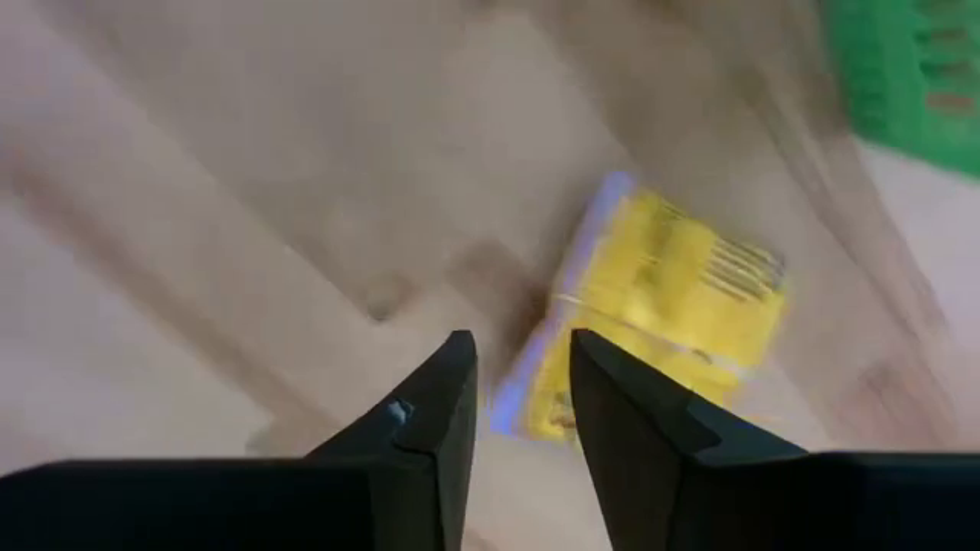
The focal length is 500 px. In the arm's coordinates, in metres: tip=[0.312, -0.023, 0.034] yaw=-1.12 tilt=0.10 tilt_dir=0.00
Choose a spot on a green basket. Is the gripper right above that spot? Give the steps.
Green basket: pixel (904, 40)
Spot straight below the gripper: (514, 294)
Gap right in the image ≈ 0.089 m
Gap up in the image ≈ 0.069 m
Image right, in the arm's axes = (cos(yaw), sin(yaw)) = (cos(-1.12), sin(-1.12)) = (0.436, -0.900)
Image up, in the arm's axes = (-sin(yaw), cos(yaw)) = (0.900, 0.436)
Move = gap right × image right + gap up × image up = 0.089 × (0.436, -0.900) + 0.069 × (0.900, 0.436) = (0.101, -0.050) m
Target = tip + move = (0.312, -0.023) + (0.101, -0.050) = (0.413, -0.073) m
Distance to move = √(0.101² + (-0.050)²) = 0.113 m
Lined up (within 0.02 m)? 0.113 ≥ 0.02, so no
